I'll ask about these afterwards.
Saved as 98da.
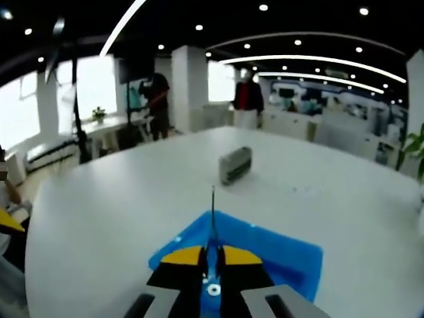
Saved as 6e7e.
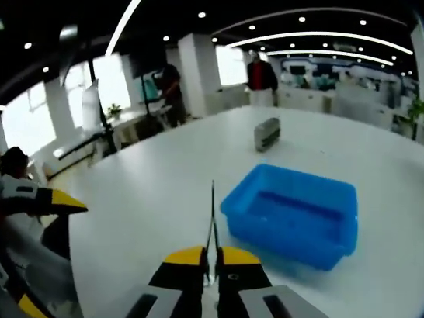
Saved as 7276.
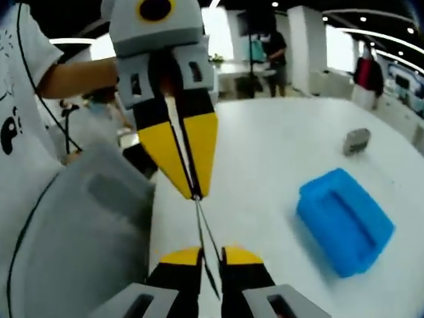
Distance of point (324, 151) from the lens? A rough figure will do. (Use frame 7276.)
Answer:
0.4 meters
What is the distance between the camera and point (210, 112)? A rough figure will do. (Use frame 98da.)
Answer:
1.8 meters
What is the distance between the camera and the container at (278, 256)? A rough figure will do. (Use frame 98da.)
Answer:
0.2 meters
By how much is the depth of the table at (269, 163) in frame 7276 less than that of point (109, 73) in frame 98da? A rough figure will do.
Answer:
2.9 meters
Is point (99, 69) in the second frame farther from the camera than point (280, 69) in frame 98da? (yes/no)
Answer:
no
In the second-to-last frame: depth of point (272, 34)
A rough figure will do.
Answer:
3.6 meters
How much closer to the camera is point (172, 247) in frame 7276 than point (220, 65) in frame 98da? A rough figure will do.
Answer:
4.8 meters
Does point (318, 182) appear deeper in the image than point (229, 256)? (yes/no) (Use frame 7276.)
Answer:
yes
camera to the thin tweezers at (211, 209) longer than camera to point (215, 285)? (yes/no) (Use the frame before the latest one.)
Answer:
yes
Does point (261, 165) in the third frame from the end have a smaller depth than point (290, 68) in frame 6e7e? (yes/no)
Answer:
yes
